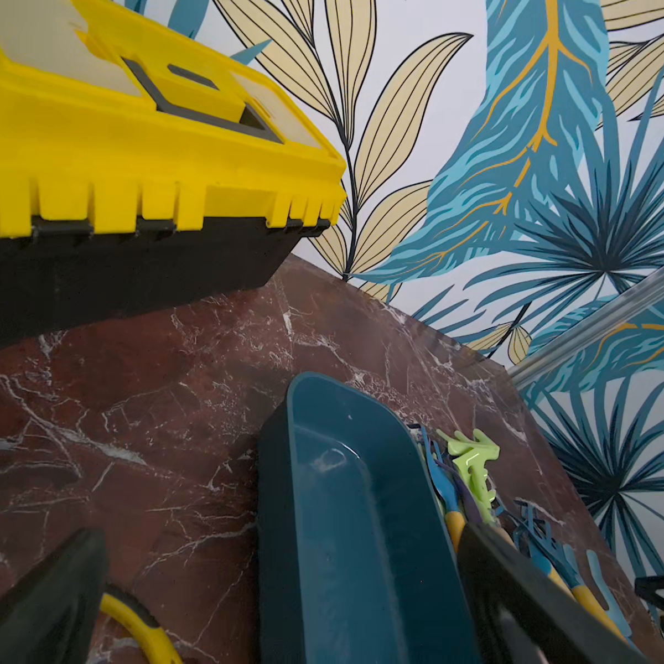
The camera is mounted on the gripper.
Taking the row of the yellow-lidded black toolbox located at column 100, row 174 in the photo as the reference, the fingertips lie below it.
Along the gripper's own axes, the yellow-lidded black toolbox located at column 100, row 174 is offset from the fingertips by 92 millimetres left, 69 millimetres up and 139 millimetres forward.
